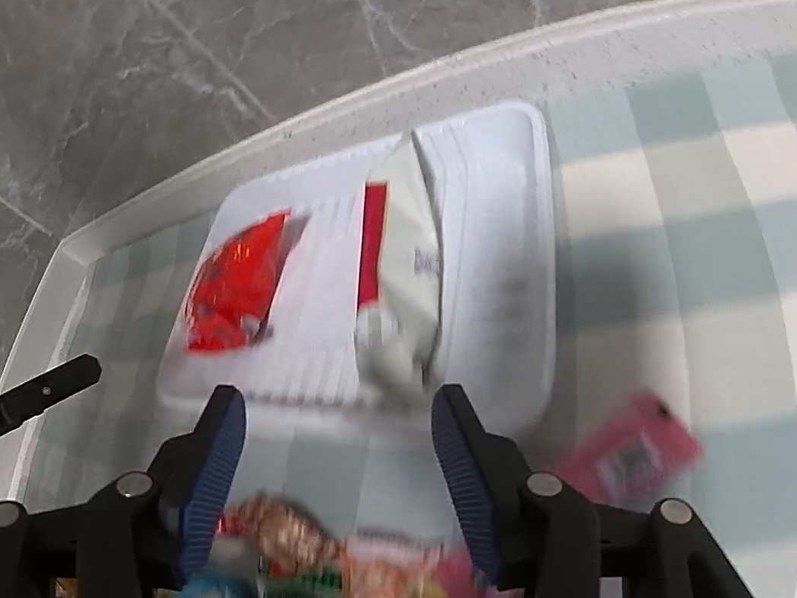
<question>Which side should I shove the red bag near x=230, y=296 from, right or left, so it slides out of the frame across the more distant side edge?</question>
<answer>Left.</answer>
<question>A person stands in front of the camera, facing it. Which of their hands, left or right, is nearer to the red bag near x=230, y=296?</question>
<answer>Right.</answer>
